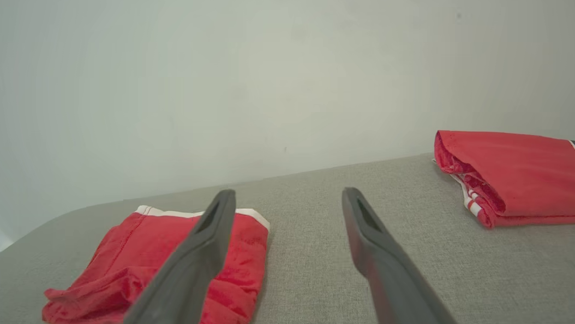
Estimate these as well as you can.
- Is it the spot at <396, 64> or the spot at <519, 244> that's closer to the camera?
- the spot at <519, 244>
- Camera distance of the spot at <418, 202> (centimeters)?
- approximately 31.3cm
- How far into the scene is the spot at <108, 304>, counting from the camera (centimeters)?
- approximately 19.7cm
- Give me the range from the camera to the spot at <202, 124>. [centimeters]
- approximately 67.4cm
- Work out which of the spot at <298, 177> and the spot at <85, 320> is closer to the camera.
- the spot at <85, 320>
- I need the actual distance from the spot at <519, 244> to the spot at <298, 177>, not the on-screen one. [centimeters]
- approximately 31.5cm
